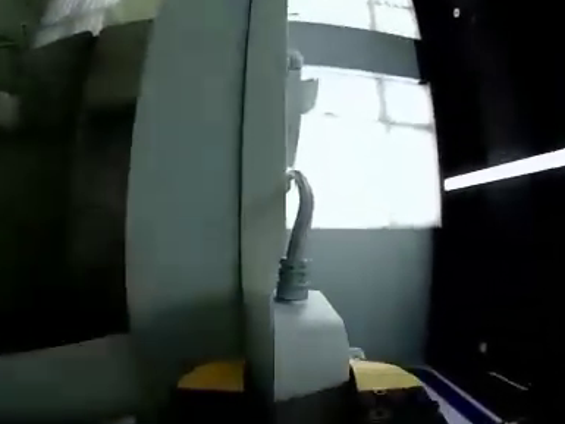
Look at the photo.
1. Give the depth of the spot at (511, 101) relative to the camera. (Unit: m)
approximately 1.873 m
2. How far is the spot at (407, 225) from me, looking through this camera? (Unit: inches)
approximately 111.8 in
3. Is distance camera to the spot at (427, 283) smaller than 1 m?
nope
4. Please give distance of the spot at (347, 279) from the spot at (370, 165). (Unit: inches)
approximately 43.3 in
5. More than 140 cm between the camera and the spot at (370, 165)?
yep
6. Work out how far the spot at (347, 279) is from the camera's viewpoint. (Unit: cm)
approximately 276.4 cm
